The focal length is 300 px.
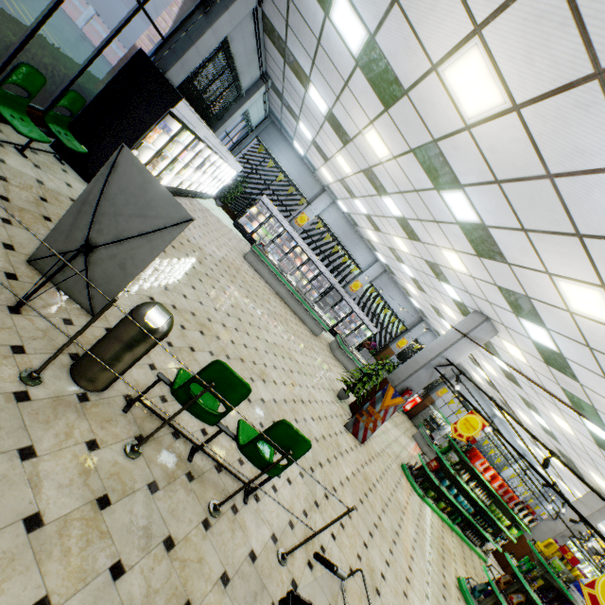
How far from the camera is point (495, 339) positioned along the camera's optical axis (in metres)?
9.66

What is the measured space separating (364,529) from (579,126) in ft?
20.4

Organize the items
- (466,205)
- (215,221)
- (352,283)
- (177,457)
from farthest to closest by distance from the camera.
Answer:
(352,283)
(215,221)
(466,205)
(177,457)

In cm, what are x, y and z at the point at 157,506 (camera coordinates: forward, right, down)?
(253, -121, 170)

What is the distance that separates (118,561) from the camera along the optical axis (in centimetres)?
205

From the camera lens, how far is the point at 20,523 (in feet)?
5.88

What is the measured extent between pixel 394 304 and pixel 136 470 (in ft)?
59.7

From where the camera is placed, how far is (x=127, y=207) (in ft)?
9.38

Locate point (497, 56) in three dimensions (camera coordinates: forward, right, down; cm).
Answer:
(305, 197, -249)

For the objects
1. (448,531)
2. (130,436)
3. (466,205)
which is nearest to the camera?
(130,436)

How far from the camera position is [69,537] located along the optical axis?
6.33 ft

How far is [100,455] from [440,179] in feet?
20.8

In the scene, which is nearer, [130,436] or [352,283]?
[130,436]

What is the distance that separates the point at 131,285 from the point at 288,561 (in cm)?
402

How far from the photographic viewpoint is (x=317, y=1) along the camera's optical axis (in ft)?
16.4

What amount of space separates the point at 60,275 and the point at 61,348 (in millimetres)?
1276

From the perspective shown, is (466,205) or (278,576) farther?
(466,205)

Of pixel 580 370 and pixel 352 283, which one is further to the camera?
pixel 352 283

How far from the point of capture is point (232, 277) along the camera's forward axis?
9039 mm

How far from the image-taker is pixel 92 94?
5.64m

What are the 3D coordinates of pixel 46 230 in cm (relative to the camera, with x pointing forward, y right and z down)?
(373, -315, -89)

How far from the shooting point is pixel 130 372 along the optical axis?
3279 mm

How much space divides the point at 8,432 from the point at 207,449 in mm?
1842
